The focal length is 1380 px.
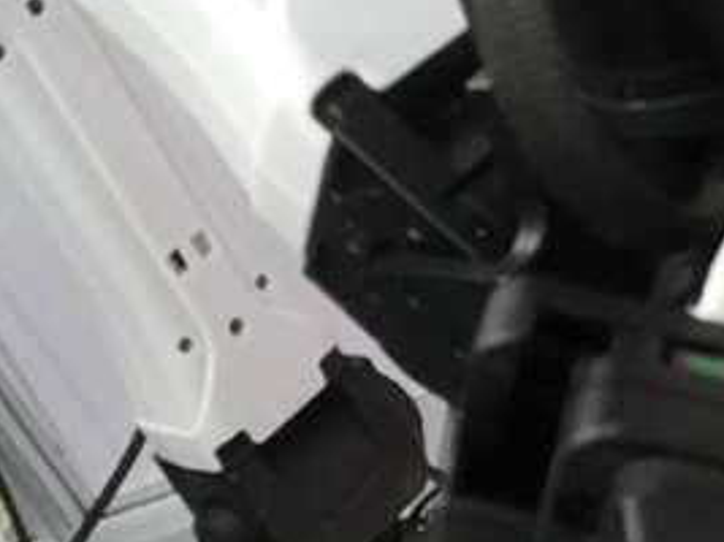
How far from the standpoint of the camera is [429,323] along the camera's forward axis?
0.870ft

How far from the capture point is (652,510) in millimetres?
129

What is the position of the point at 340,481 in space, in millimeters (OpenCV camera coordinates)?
(-8, 72, 472)

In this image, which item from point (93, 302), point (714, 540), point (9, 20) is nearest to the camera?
point (714, 540)

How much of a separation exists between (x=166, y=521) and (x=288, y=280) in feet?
1.115

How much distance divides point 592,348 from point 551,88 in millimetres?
58

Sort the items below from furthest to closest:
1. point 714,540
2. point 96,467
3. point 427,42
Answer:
point 96,467
point 427,42
point 714,540

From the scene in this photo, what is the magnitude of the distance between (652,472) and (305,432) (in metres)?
0.338

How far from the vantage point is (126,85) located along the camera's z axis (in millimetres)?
430

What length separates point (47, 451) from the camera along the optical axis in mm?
803

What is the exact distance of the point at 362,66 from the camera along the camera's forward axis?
275mm

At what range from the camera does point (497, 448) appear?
0.157 m

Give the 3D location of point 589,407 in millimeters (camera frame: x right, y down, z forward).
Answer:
(23, 14, 141)

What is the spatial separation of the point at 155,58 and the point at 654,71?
143mm

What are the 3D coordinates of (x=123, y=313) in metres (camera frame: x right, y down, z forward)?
(-0.076, 0.013, 0.441)

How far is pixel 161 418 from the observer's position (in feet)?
1.511

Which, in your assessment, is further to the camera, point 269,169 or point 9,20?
point 9,20

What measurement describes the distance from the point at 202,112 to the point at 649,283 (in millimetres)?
107

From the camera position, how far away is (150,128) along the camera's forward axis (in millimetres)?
435

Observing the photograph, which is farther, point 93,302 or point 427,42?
point 93,302

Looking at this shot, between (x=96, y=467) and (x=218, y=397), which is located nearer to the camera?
(x=218, y=397)

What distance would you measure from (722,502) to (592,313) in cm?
3.2

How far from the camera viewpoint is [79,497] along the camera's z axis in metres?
0.817
